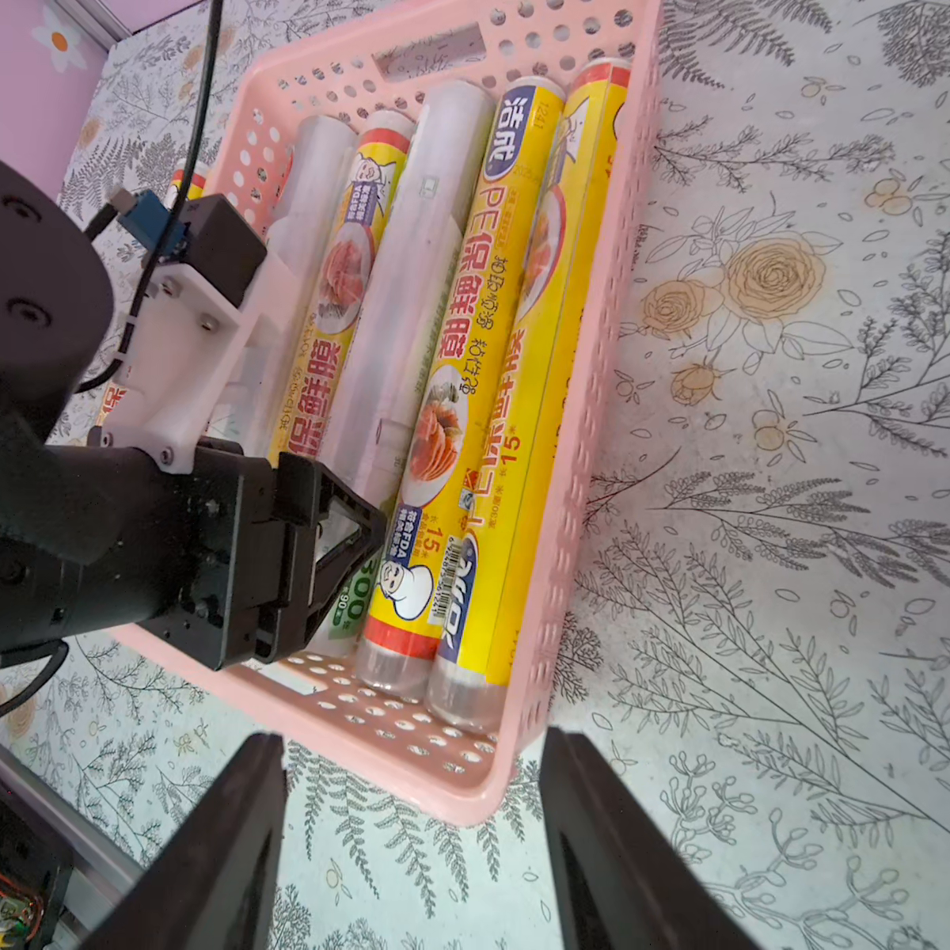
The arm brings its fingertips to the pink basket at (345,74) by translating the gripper 4 centimeters left, 14 centimeters up and 33 centimeters forward.
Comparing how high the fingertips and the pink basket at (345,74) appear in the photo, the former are lower.
